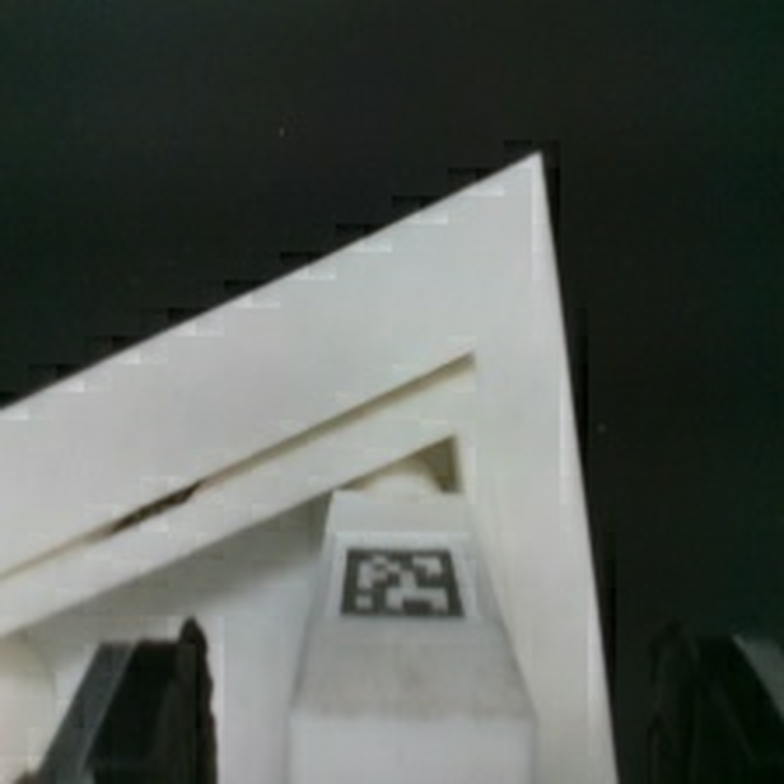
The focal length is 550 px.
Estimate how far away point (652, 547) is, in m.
0.159
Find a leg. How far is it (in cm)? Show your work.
Pixel: (407, 631)
Edges: (306, 637), (505, 637)
Size in pixels = 505 − 306 = 199 px
Actual size ≈ 2.9 cm
Depth = focal length × actual size / size in pixels = 550 × 2.9 / 199 = 8.0 cm
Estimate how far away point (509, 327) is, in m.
0.125
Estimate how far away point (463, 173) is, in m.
0.149
